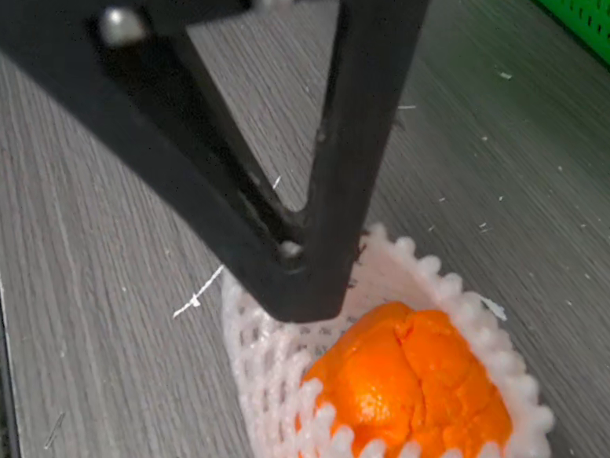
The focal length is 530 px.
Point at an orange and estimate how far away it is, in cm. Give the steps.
Position in the image: (407, 380)
Endpoints: (354, 432), (475, 356)
Size in the image = sqrt((475 - 354)^2 + (432 - 356)^2) = 143 px
Real size ≈ 3.3 cm
Depth = focal length * real size / size in the image = 530 * 3.3 / 143 = 12.2 cm
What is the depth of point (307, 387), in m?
0.127
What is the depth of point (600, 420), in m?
0.179
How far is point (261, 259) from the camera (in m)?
0.108
